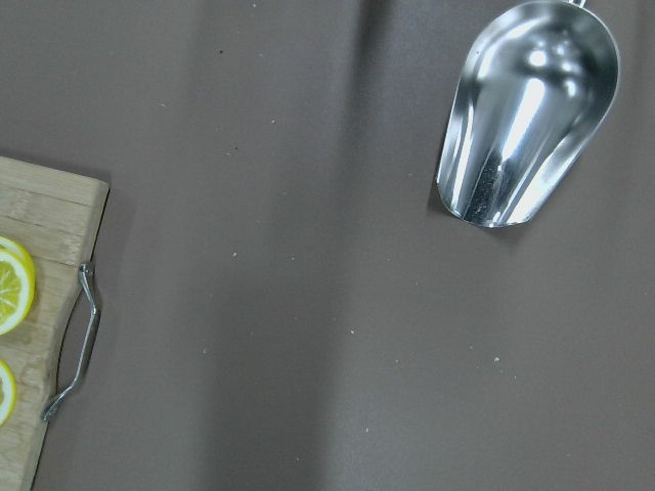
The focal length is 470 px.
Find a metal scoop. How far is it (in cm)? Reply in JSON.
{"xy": [539, 77], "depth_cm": 32.1}
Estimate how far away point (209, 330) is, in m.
0.350
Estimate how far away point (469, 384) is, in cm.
33.6
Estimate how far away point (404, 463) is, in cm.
33.5
